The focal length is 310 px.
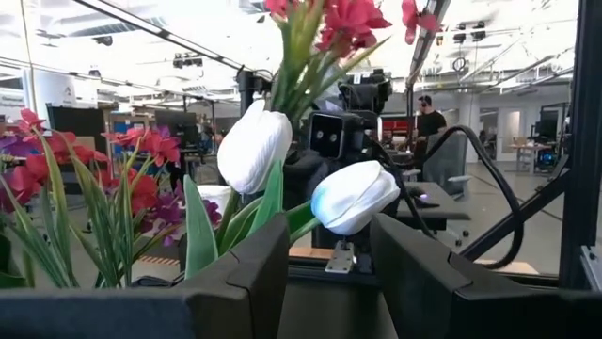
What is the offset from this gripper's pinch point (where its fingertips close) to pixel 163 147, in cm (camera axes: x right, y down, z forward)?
(-16.4, -4.6, 22.2)

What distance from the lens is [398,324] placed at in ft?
0.27

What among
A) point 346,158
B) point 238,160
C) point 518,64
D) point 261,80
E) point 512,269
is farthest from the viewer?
point 518,64

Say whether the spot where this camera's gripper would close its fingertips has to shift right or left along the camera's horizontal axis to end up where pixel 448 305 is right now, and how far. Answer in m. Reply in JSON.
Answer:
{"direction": "right", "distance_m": 0.018}

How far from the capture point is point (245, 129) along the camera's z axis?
154 mm

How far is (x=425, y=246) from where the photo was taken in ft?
0.26

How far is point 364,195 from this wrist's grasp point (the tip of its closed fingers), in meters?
0.05

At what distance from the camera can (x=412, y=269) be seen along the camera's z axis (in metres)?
0.07

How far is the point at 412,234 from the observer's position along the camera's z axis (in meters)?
0.09

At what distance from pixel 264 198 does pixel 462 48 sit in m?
5.66

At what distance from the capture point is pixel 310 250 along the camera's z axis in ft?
2.52

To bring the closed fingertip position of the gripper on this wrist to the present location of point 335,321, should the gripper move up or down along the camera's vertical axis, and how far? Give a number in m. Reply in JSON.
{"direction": "down", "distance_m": 0.224}

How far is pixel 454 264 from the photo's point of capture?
2.65 inches

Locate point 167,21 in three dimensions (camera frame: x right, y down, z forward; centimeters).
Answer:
(-157.1, -174.7, 349.2)

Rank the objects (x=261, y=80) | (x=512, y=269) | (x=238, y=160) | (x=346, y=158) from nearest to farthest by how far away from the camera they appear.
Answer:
(x=238, y=160), (x=346, y=158), (x=512, y=269), (x=261, y=80)

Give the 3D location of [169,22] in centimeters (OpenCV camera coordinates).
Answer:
(-155.8, -174.6, 351.3)

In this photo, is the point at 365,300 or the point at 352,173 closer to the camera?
the point at 352,173

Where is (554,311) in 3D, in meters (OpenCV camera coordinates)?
(0.031, 0.017, 0.037)

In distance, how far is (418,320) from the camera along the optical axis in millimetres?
72

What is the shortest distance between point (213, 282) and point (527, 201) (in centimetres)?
63.2

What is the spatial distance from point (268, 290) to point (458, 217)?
95.6 centimetres

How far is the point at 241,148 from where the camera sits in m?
0.15

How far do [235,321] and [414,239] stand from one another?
5.3 cm

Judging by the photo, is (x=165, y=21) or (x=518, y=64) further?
(x=518, y=64)

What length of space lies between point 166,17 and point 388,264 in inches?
162.27

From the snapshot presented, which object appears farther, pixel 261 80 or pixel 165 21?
pixel 165 21
